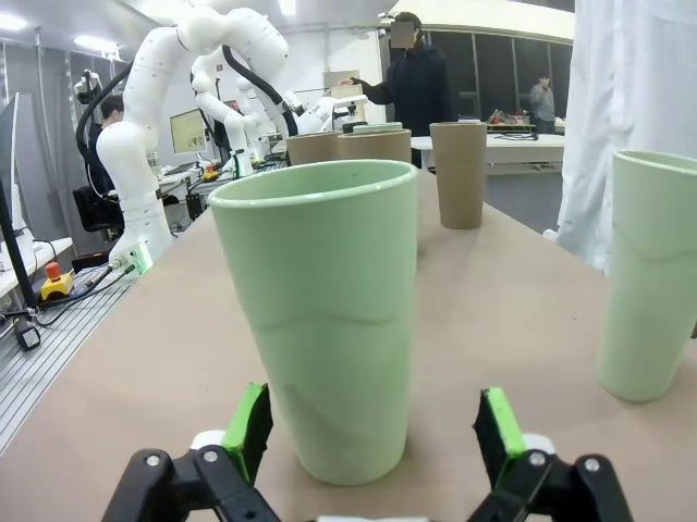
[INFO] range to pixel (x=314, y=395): 6.6in
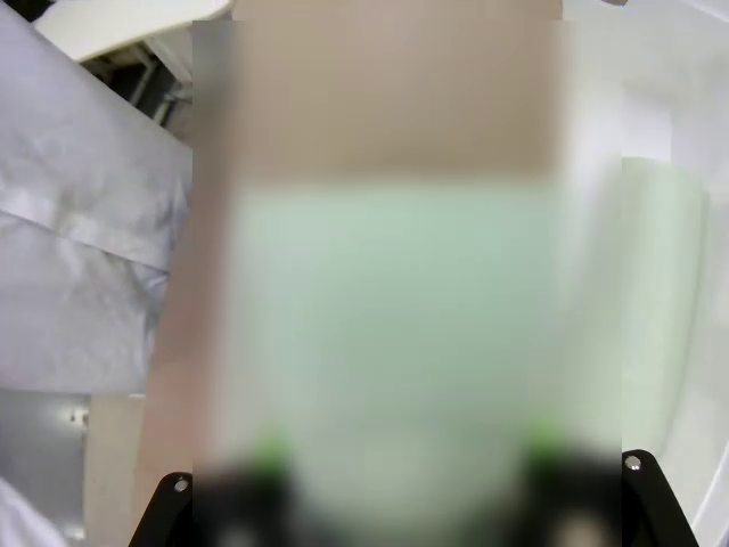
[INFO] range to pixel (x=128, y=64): 81.1in
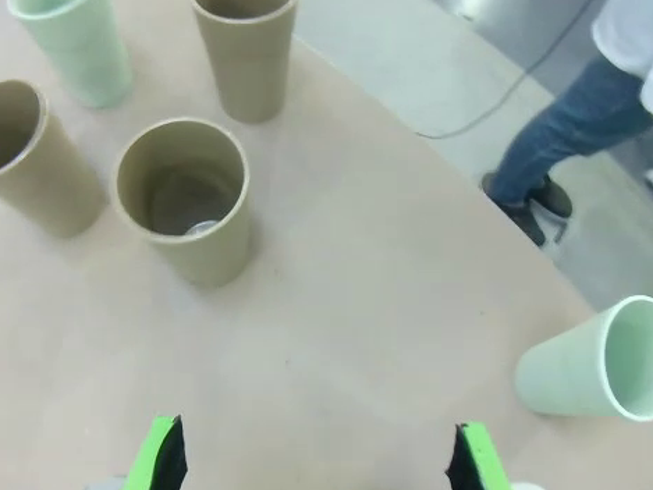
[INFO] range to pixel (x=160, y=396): 16.2in
